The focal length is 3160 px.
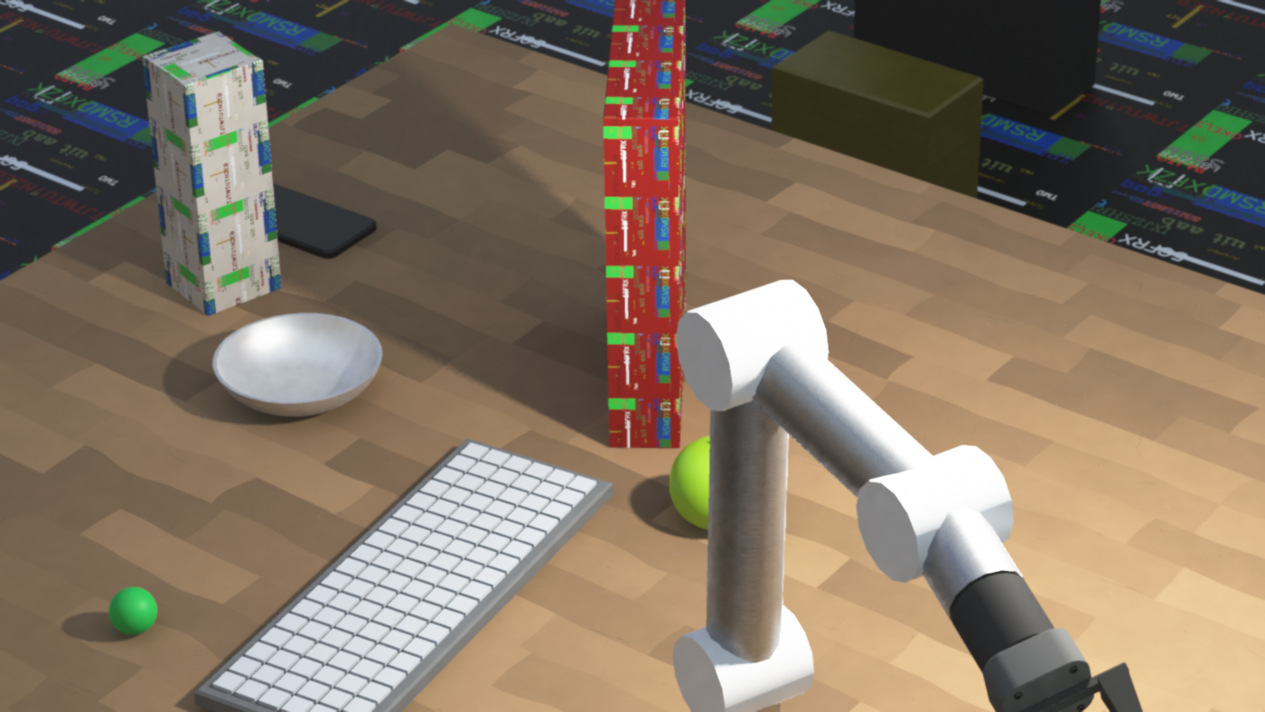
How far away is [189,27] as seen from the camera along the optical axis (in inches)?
191.99

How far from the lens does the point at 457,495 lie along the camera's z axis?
2.370 metres

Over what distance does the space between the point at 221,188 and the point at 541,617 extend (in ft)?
1.712

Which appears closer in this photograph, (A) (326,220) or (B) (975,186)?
(A) (326,220)

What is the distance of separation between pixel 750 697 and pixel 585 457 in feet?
1.572

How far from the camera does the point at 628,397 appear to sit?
2426mm

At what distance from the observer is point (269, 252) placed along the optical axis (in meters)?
2.636

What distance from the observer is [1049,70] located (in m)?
4.559

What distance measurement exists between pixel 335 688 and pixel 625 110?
18.59 inches

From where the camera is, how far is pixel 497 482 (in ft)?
7.831

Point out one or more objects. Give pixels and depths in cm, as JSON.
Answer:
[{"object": "box", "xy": [645, 221], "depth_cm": 234.3}, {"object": "keyboard", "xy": [411, 588], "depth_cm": 227.2}]

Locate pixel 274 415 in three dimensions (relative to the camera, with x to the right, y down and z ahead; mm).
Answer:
(-283, 47, 2497)

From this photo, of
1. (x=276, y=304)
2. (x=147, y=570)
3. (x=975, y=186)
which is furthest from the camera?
(x=975, y=186)

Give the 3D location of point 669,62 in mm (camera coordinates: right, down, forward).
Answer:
(28, -220, 2371)

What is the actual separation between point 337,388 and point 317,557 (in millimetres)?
223

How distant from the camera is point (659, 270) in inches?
93.09

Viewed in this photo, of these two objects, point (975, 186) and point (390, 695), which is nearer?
point (390, 695)

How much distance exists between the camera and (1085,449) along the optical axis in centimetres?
244.2
